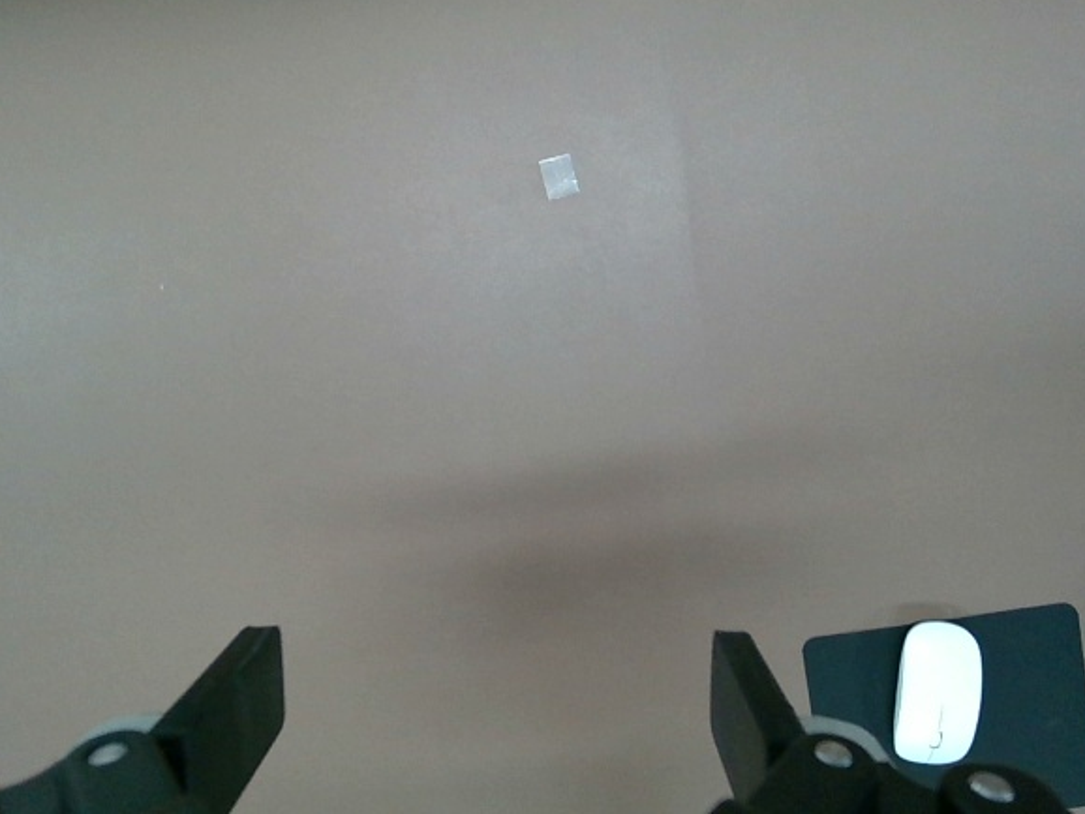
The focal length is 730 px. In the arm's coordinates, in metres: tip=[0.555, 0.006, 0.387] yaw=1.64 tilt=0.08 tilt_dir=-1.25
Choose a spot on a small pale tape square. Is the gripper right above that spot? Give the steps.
Small pale tape square: pixel (560, 179)
Where the gripper would land: (571, 397)
Error right in the image ≈ -0.006 m
Error up in the image ≈ 0.164 m
Image right, in the arm's axes = (cos(yaw), sin(yaw)) = (cos(1.64), sin(1.64)) = (-0.069, 0.998)
Image up, in the arm's axes = (-sin(yaw), cos(yaw)) = (-0.998, -0.069)
Move = error right × image right + error up × image up = -0.006 × (-0.069, 0.998) + 0.164 × (-0.998, -0.069) = (-0.163, -0.017) m
New position = tip + move = (0.555, 0.006) + (-0.163, -0.017) = (0.392, -0.011) m
Length of the move = √((-0.163)² + (-0.017)²) = 0.164 m
Lined up (within 0.02 m)? 0.164 ≥ 0.02, so no
